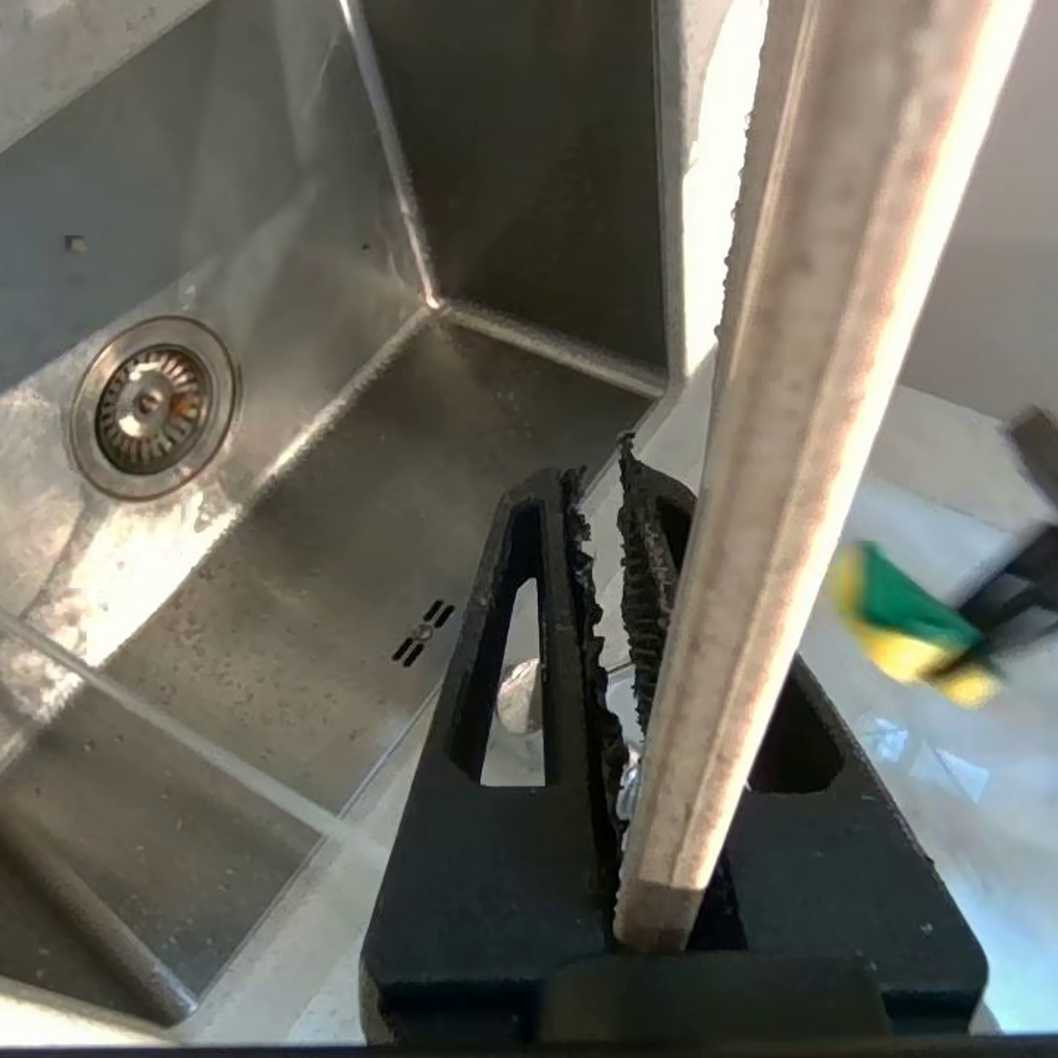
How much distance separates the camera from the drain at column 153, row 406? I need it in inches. 22.4in
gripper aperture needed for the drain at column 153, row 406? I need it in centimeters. 11.4cm
